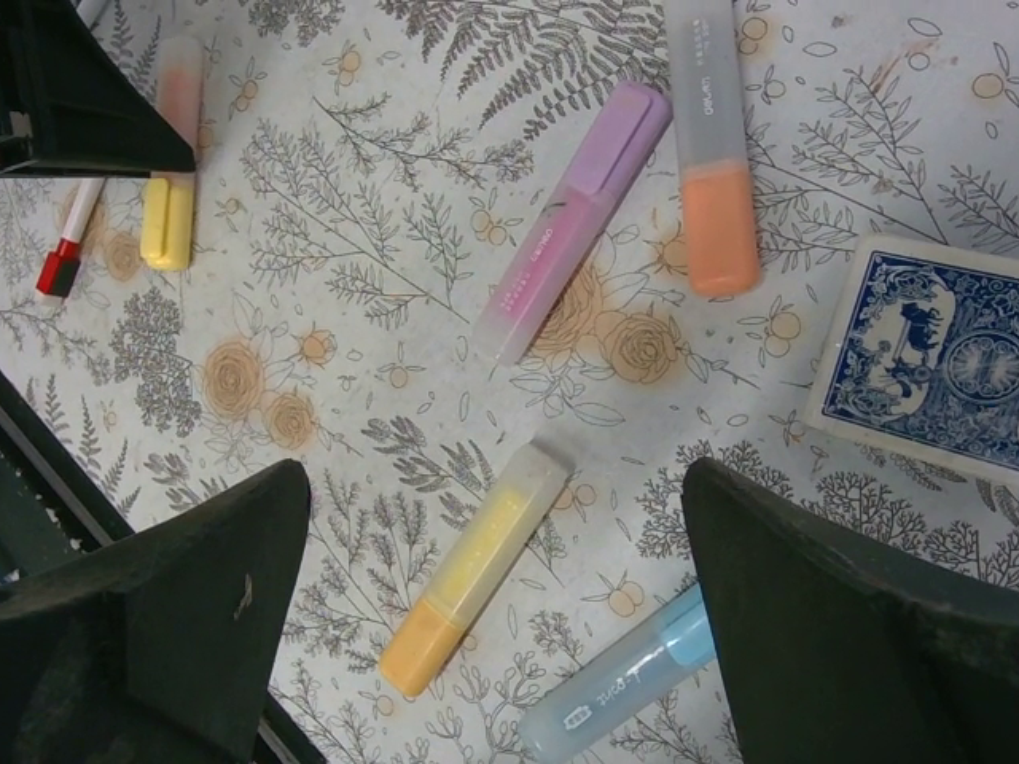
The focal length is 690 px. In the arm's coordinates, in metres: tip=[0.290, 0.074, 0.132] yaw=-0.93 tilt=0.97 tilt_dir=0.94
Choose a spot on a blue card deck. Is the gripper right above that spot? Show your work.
Blue card deck: at (995, 366)
Where the gripper would land: (630, 446)
Error right in the picture ≈ 0.116 m
Error up in the picture ≈ 0.026 m
Picture right, in the arm's axes = (cos(yaw), sin(yaw)) = (cos(-0.93), sin(-0.93)) = (0.598, -0.802)
Picture up, in the arm's axes = (-sin(yaw), cos(yaw)) = (0.802, 0.598)
Move = error right × picture right + error up × picture up = 0.116 × (0.598, -0.802) + 0.026 × (0.802, 0.598) = (0.090, -0.077) m
Goal = tip + move = (0.290, 0.074) + (0.090, -0.077) = (0.380, -0.003) m
Distance to move = √(0.090² + (-0.077)²) = 0.118 m
Lined up (within 0.02 m)? 0.118 ≥ 0.02, so no
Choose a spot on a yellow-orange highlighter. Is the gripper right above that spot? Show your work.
Yellow-orange highlighter: at (478, 573)
Where the gripper would land: (630, 446)
Error right in the picture ≈ -0.059 m
Error up in the picture ≈ -0.051 m
Picture right, in the arm's axes = (cos(yaw), sin(yaw)) = (cos(-0.93), sin(-0.93)) = (0.598, -0.802)
Picture up, in the arm's axes = (-sin(yaw), cos(yaw)) = (0.802, 0.598)
Move = error right × picture right + error up × picture up = -0.059 × (0.598, -0.802) + (-0.051) × (0.802, 0.598) = (-0.076, 0.017) m
Goal = tip + move = (0.290, 0.074) + (-0.076, 0.017) = (0.214, 0.091) m
Distance to move = √((-0.076)² + 0.017²) = 0.078 m
Lined up (within 0.02 m)? 0.078 ≥ 0.02, so no
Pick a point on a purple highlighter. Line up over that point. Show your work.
Purple highlighter: at (573, 215)
Where the gripper would land: (630, 446)
Error right in the picture ≈ -0.016 m
Error up in the picture ≈ 0.088 m
Picture right, in the arm's axes = (cos(yaw), sin(yaw)) = (cos(-0.93), sin(-0.93)) = (0.598, -0.802)
Picture up, in the arm's axes = (-sin(yaw), cos(yaw)) = (0.802, 0.598)
Move = error right × picture right + error up × picture up = -0.016 × (0.598, -0.802) + 0.088 × (0.802, 0.598) = (0.061, 0.065) m
Goal = tip + move = (0.290, 0.074) + (0.061, 0.065) = (0.351, 0.139) m
Distance to move = √(0.061² + 0.065²) = 0.089 m
Lined up to begin with (within 0.02 m)? 0.089 ≥ 0.02, so no
